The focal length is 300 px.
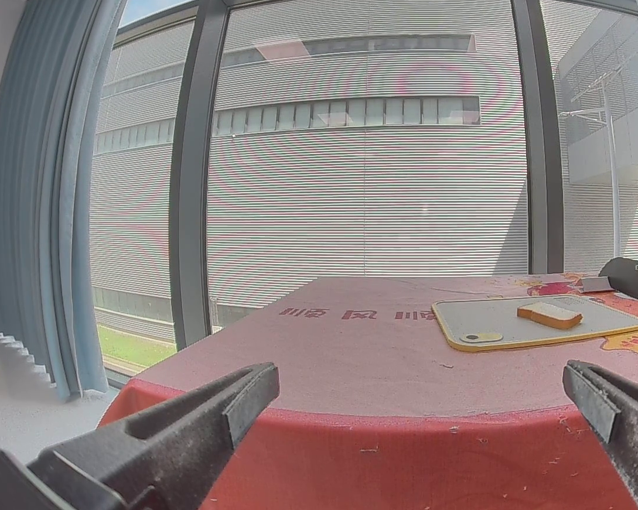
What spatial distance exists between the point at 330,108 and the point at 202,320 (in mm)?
1082

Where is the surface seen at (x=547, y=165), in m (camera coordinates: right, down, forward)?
(0.769, -0.304, 0.826)

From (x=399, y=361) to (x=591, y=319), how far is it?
0.836 feet

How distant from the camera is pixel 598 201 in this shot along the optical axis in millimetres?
817

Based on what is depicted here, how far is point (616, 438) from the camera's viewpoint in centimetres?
4.6

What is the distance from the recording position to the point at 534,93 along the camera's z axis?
0.837m

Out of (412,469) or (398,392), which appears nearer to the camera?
(412,469)

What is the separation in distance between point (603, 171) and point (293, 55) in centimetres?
137.9

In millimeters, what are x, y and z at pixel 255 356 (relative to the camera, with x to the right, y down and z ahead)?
(-65, 101, 310)

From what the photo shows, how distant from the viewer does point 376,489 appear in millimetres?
180

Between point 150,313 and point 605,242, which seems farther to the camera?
point 150,313

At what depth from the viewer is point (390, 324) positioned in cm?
38.8

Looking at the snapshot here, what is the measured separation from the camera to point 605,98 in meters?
0.753

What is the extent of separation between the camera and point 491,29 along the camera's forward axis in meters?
0.908

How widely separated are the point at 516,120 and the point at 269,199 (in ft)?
3.425

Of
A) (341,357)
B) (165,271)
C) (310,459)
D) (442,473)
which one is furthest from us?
(165,271)

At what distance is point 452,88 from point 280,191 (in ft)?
2.649

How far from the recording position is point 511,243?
3.242 ft

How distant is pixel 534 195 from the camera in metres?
0.915

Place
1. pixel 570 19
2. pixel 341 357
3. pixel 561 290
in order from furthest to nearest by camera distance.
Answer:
pixel 570 19 > pixel 561 290 > pixel 341 357

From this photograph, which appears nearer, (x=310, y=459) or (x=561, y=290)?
(x=310, y=459)

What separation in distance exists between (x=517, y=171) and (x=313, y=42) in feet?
3.341

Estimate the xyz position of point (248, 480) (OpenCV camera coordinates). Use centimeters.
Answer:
(-6.1, 16.5, 20.7)
